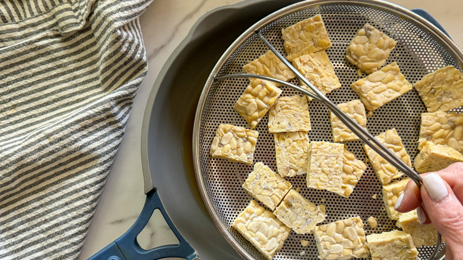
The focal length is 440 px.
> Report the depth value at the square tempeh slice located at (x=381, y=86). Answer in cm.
approx. 34.7 centimeters
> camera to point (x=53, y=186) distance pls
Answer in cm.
approx. 36.4 centimeters
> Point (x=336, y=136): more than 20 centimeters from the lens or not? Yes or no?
yes
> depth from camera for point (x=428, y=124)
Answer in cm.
approx. 34.3 centimeters
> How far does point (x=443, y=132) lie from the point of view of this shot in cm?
approx. 34.2 centimeters
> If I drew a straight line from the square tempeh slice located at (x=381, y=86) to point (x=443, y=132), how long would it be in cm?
approx. 5.9 centimeters
